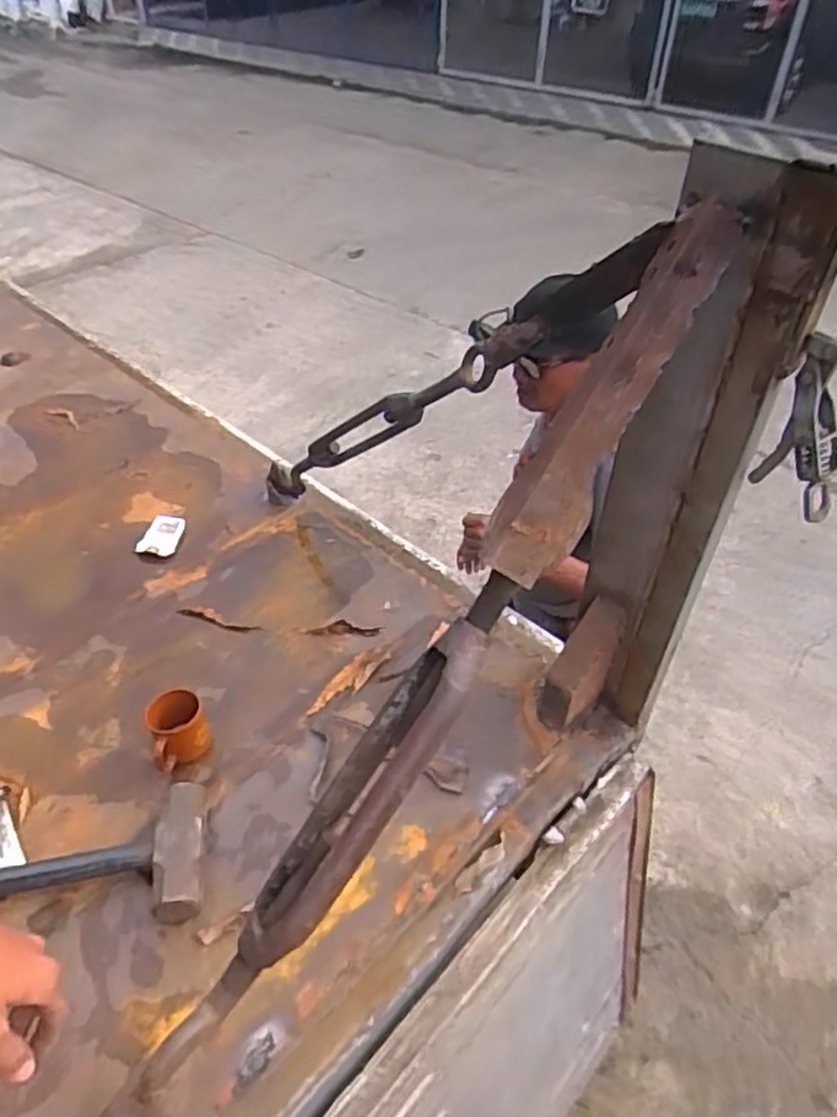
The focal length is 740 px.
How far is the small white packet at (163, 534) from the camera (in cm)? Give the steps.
Edge pixels: (169, 515), (151, 556)
Real span ~ 8.6 cm
Span in the image = sqrt((169 - 151)**2 + (556 - 515)**2) = 45 px
Distance from the camera = focal length * real span / span in the image = 740 * 8.6 / 45 = 141.4 cm
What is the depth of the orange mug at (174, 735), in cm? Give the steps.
Edge pixels: (165, 692), (189, 765)
Real span ~ 11.2 cm
Span in the image = sqrt((189 - 165)**2 + (765 - 692)**2) = 77 px
Distance from the camera = focal length * real span / span in the image = 740 * 11.2 / 77 = 107.6 cm
